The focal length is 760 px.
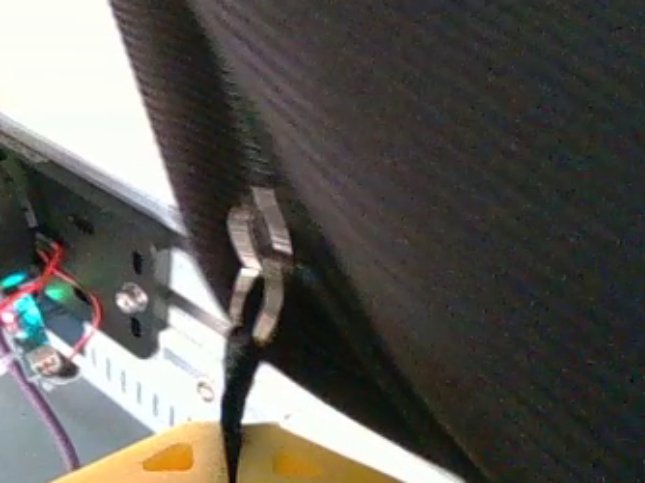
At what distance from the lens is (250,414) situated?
1.044 feet

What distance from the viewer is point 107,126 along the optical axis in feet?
0.988

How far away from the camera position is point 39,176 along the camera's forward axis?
32.8 cm

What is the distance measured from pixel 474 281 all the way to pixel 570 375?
0.40 inches

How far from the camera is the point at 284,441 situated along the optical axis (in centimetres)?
8.6

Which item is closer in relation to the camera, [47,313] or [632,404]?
[632,404]

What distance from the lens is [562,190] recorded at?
62 mm

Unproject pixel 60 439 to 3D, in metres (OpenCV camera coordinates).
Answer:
(-0.142, 0.108, 0.406)

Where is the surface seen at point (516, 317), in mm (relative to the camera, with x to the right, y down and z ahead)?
(15, 6, 64)

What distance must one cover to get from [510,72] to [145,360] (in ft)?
1.022

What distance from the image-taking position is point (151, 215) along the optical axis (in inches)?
12.15

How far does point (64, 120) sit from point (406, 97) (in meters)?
0.281

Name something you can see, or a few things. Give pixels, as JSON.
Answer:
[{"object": "metal slider", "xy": [255, 267]}, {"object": "black zipper pull cord", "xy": [238, 383]}]

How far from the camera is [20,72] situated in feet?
1.059

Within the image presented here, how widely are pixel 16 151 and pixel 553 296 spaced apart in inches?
12.58

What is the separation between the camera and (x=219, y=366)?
0.317m

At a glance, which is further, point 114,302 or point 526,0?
point 114,302

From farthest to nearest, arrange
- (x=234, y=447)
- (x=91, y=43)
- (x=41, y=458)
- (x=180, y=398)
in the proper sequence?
1. (x=41, y=458)
2. (x=180, y=398)
3. (x=91, y=43)
4. (x=234, y=447)
